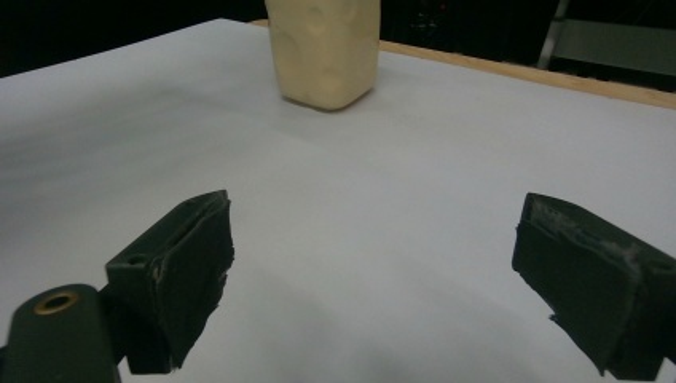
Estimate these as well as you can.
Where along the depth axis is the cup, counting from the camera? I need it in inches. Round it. 11
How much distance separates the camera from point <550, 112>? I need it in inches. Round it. 12
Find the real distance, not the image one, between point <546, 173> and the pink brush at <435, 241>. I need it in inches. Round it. Not in this picture
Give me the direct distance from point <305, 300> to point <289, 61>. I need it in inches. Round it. 9
